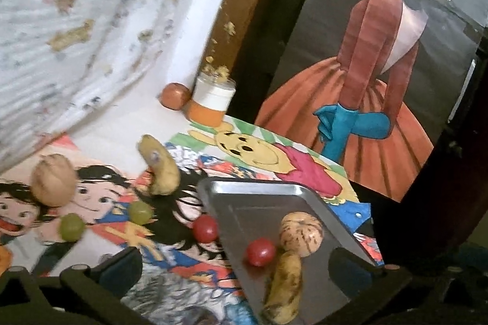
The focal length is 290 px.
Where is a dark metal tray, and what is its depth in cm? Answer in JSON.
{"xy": [248, 210], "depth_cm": 39.1}
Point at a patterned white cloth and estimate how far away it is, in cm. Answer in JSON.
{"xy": [45, 9], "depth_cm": 19.3}
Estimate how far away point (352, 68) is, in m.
0.787
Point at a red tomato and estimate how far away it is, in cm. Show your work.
Pixel: (262, 251)
Opposite edges: (249, 263), (271, 242)
Span in pixels = √((271 − 249)² + (263 − 242)²) = 30 px
Physical span ≈ 3.2 cm
Distance = focal length × physical span ÷ span in pixels = 290 × 3.2 ÷ 30 = 30.9 cm
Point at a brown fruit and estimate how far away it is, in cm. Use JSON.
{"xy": [53, 178], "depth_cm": 23.9}
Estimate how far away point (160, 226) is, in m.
0.305
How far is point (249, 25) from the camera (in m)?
0.623
